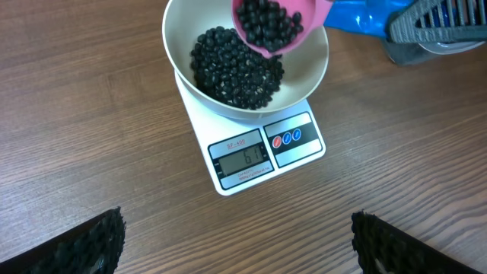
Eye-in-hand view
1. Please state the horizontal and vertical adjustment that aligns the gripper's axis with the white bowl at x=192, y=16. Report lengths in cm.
Left by 5.7 cm, up by 7.3 cm
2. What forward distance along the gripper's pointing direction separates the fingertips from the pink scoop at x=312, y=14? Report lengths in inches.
5.7 in
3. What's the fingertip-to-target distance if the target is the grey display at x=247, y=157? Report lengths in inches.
7.8 in
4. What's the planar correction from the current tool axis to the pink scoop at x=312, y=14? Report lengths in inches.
Right by 2.1 in, up by 2.9 in
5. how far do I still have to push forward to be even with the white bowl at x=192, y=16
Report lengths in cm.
22.9 cm
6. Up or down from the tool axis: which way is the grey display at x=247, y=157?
Down
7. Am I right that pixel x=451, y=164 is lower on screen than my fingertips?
No
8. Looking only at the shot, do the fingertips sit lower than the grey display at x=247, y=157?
Yes
